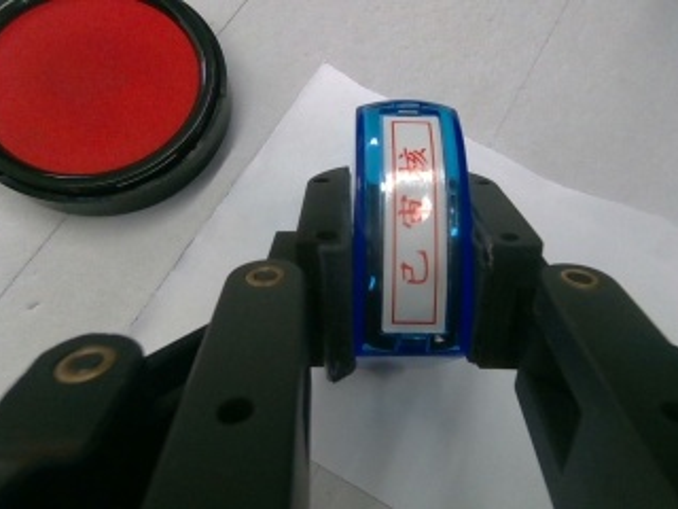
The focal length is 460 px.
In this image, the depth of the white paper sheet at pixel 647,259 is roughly 5.2 inches.
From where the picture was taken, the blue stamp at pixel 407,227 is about 3.4 inches away.
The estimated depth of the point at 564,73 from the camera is 5.9 inches.
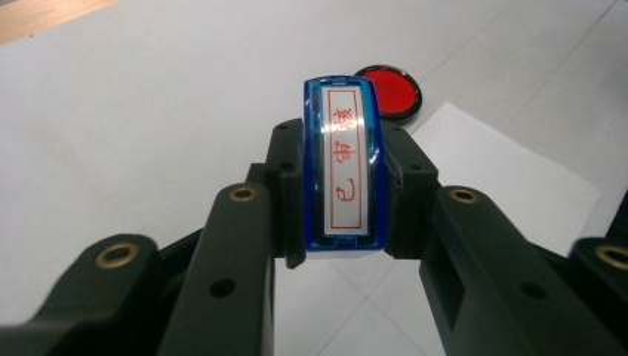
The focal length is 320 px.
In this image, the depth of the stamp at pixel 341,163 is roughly 3.9 inches.
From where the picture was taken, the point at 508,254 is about 2.4 inches away.
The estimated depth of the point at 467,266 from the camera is 2.5 inches.
